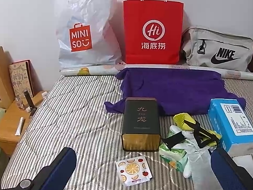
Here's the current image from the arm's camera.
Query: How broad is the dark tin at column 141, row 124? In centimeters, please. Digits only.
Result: 7.7
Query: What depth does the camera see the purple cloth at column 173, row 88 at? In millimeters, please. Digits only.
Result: 541
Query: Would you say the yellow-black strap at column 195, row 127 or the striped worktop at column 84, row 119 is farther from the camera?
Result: striped worktop
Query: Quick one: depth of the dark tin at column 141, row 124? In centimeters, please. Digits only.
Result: 33.2
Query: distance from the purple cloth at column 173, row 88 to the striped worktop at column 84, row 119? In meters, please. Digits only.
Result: 0.304
